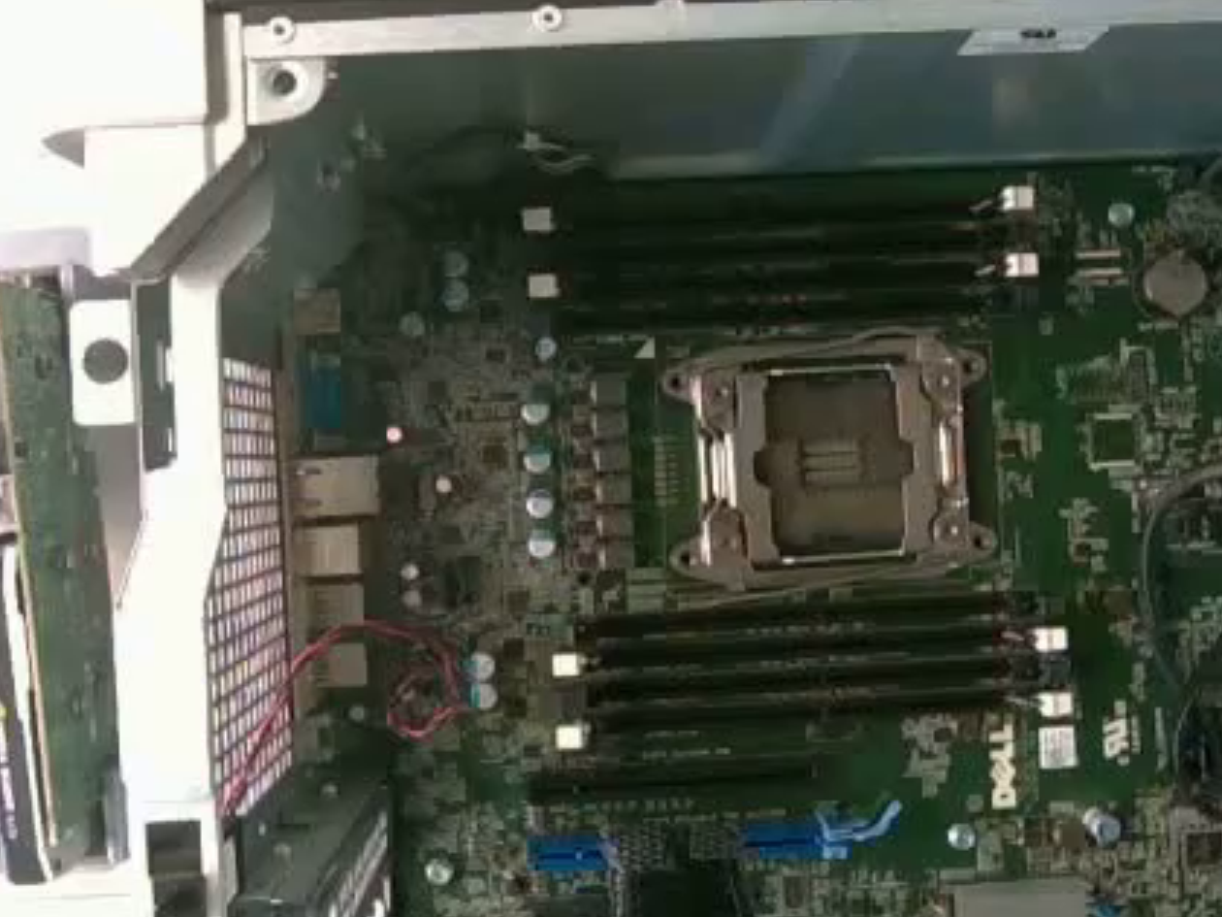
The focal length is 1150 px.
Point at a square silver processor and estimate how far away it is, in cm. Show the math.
Location: (830, 441)
Endpoints: (702, 467), (960, 451)
Apparent size = √((960 − 702)² + (467 − 451)²) = 258 px
Real size ≈ 8.2 cm
Depth = focal length × real size / apparent size = 1150 × 8.2 / 258 = 36.6 cm
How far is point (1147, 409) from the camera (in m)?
0.367
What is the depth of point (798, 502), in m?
0.360
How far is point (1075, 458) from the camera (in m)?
0.366
